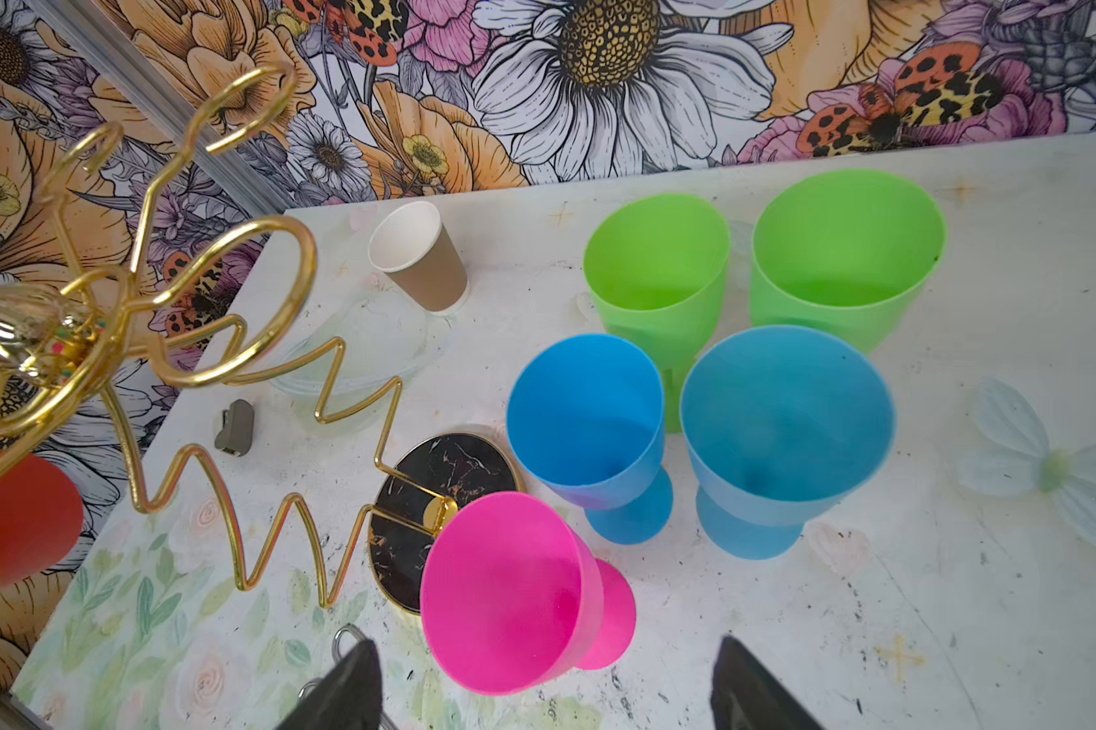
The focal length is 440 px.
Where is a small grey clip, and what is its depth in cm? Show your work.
Location: (234, 425)
Edges: (229, 453), (244, 400)
Size in pixels = sqrt((244 - 229)^2 + (453 - 400)^2) = 55 px
True size ≈ 6.7 cm
Depth = focal length * true size / size in pixels = 440 * 6.7 / 55 = 53.6 cm
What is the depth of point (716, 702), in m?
0.088
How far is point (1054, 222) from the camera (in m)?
0.347
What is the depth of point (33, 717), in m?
0.483
